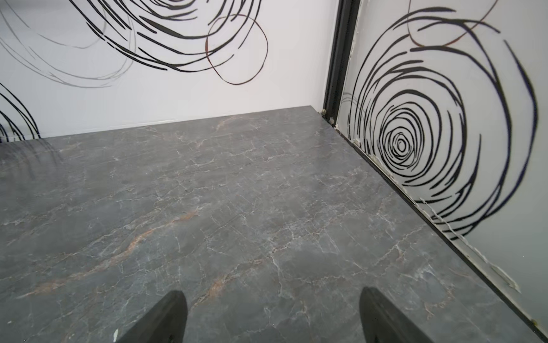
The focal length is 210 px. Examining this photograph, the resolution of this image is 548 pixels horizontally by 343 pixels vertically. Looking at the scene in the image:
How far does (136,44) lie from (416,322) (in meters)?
0.540

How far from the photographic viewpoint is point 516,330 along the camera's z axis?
173 millimetres

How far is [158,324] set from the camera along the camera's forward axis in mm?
72

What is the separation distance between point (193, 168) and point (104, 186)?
127 mm

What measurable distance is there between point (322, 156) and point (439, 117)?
16.7 cm

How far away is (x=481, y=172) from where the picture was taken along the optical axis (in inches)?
9.94

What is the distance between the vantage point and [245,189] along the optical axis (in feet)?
1.005

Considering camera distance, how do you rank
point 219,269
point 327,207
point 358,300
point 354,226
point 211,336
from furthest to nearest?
point 327,207
point 354,226
point 219,269
point 358,300
point 211,336

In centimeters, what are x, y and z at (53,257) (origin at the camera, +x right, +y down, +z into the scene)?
(-23.9, 8.7, 22.5)

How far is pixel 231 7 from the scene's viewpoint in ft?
1.294

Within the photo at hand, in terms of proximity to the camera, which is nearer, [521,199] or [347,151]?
[521,199]

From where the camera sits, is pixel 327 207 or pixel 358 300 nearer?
pixel 358 300

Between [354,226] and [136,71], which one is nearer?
[354,226]

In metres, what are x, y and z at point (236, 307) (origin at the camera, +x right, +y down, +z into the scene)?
(-0.034, 0.114, 0.188)

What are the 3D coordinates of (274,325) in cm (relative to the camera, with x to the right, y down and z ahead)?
(0.1, 12.2, 17.7)

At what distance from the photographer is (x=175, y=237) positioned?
0.244 metres

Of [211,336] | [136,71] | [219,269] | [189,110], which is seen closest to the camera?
[211,336]

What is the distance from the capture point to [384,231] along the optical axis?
25.0 cm

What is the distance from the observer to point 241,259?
0.733 ft

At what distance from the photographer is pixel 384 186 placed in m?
0.309

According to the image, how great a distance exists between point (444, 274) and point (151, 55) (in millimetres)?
533

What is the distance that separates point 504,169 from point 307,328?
26.1 centimetres

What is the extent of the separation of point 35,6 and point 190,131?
10.89 inches
